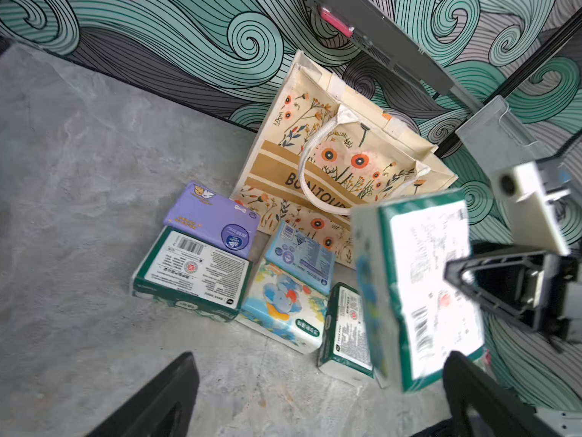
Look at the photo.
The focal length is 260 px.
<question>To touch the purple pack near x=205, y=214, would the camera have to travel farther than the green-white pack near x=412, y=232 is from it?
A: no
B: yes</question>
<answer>B</answer>
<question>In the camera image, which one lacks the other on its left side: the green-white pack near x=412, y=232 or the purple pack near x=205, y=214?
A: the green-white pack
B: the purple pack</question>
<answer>B</answer>
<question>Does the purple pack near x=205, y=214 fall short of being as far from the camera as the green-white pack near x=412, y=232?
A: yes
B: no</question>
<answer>B</answer>
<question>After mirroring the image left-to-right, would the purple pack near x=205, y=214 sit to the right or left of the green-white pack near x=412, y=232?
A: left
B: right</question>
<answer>B</answer>
